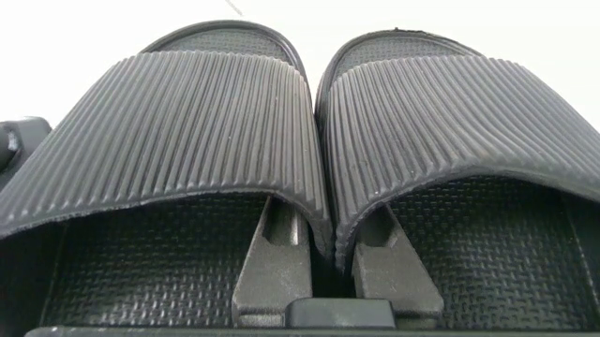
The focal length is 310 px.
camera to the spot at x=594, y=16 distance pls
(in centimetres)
29.5 centimeters.
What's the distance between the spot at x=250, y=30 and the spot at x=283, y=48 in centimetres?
2.2 centimeters.
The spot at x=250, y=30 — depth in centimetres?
16.1 centimeters.
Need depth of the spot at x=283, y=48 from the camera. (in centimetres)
15.5 centimeters.
